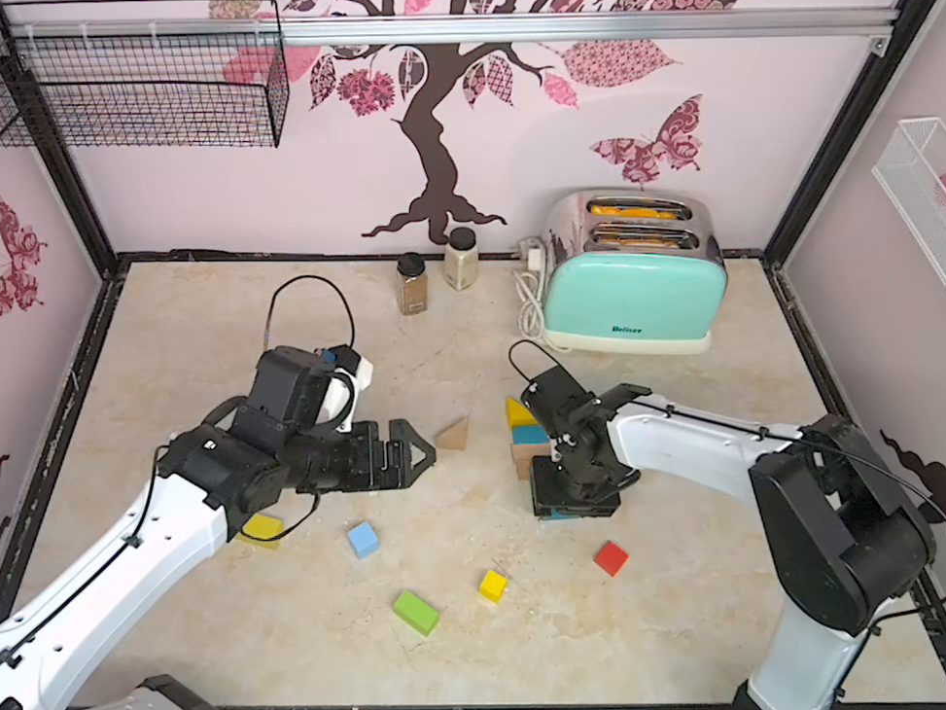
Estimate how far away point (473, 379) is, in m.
1.077
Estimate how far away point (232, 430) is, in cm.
60.8
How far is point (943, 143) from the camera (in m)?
0.885
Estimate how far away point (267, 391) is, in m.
0.602
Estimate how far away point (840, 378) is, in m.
1.125
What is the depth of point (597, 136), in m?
1.098
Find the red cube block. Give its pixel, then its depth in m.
(610, 556), 0.892 m
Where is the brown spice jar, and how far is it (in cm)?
(414, 289), 112.8 cm
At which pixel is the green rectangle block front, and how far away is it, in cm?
(415, 609), 84.6 cm
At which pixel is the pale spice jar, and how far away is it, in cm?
(461, 258), 113.6 cm
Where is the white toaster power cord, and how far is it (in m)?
(533, 254), 1.092 m
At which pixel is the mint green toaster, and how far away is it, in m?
(629, 272), 0.992 m
